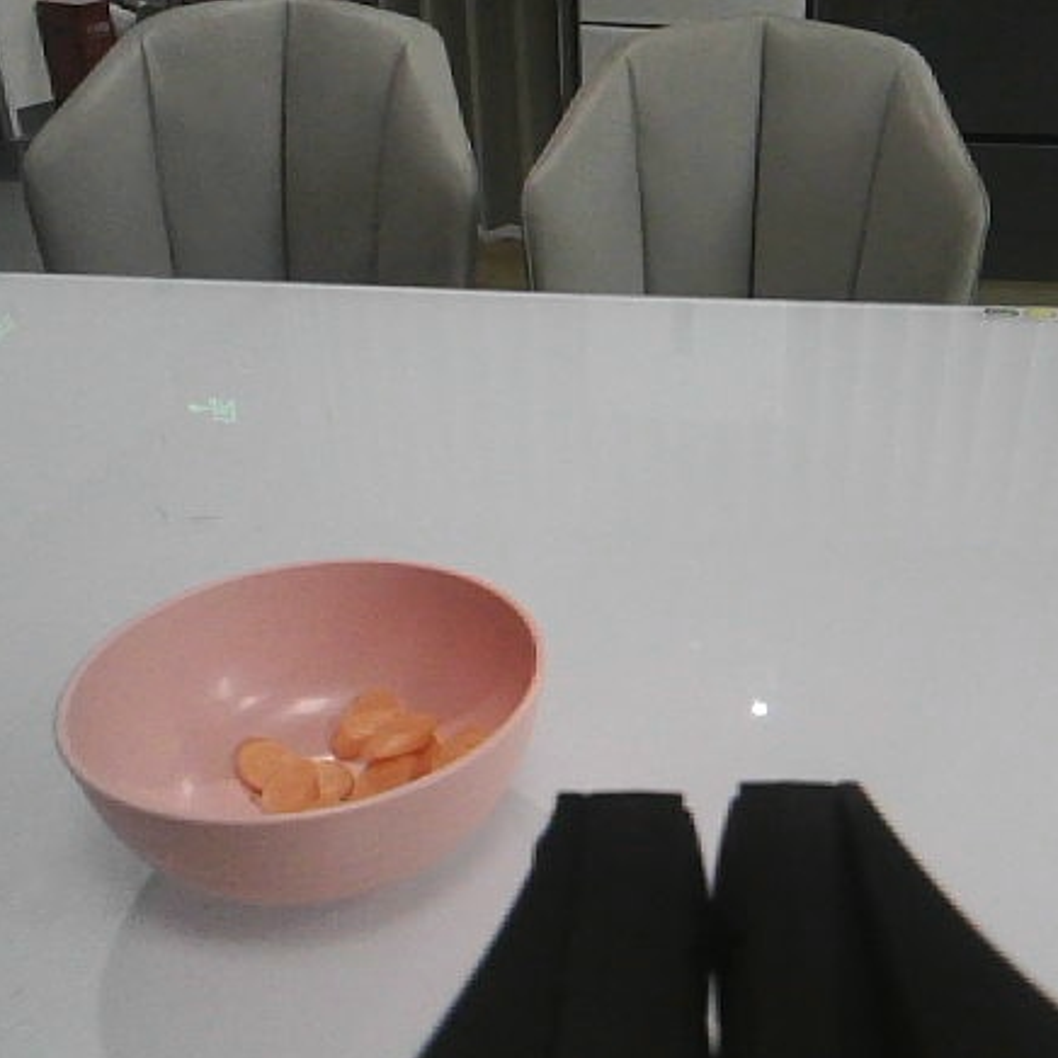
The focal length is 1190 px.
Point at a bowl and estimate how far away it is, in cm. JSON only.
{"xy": [260, 653], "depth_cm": 40.4}
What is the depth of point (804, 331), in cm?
83.0
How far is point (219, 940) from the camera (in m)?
0.336
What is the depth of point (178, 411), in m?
0.678
